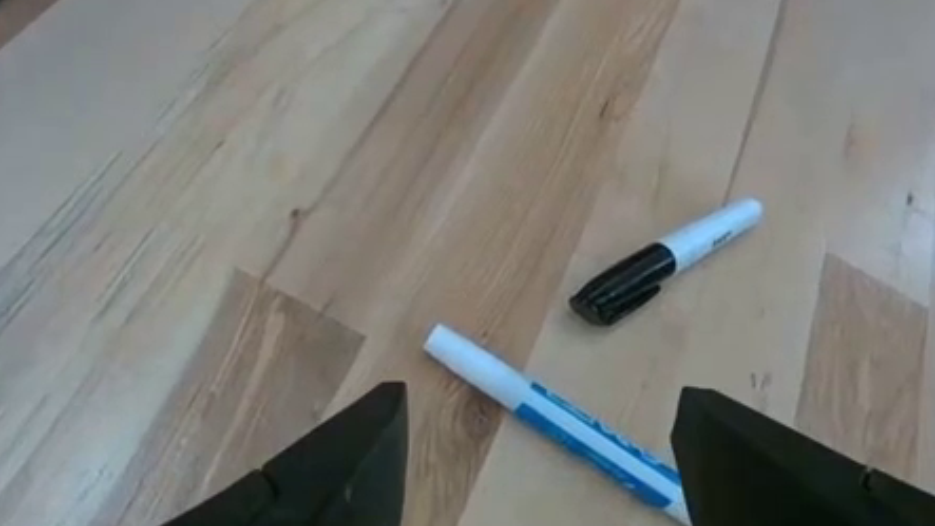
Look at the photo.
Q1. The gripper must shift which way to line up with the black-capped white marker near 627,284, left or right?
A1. The black-capped white marker near 627,284? right.

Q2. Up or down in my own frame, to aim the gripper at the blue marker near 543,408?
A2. Move down.

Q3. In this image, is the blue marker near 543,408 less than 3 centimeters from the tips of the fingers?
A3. no

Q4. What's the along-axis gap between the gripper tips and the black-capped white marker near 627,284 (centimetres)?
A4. 10.1 centimeters in the pointing direction.

